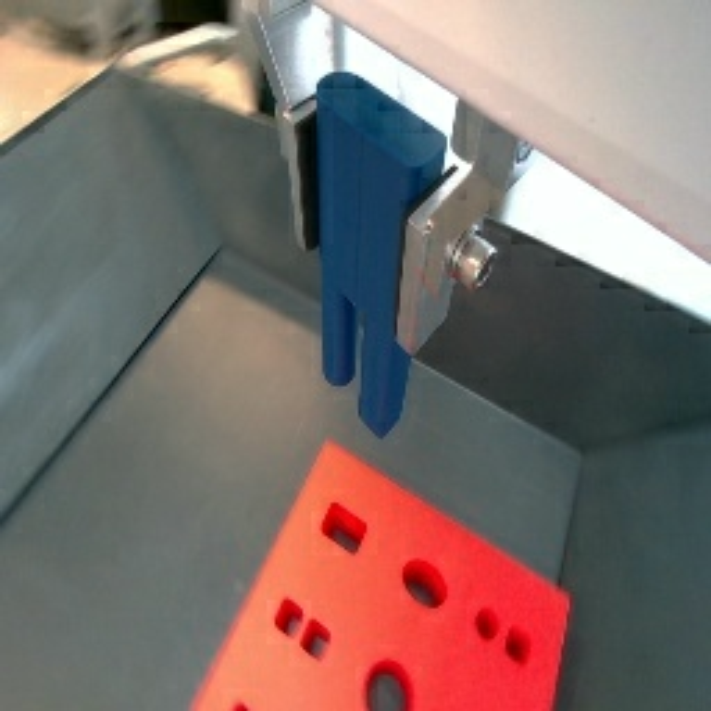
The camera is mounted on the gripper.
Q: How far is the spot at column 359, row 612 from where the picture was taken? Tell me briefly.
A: 0.345 meters from the camera.
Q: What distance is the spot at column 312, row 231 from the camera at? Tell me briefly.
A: 0.150 meters.
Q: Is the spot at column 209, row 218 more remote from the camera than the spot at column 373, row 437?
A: Yes
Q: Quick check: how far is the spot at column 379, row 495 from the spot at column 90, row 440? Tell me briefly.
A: Close to 0.321 meters.
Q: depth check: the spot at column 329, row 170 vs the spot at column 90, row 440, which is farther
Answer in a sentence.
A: The spot at column 90, row 440 is the farther one.
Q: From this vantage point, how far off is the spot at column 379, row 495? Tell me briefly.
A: Roughly 0.390 meters from the viewpoint.
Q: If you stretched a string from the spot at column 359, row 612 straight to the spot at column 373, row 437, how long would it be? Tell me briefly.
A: 0.155 meters
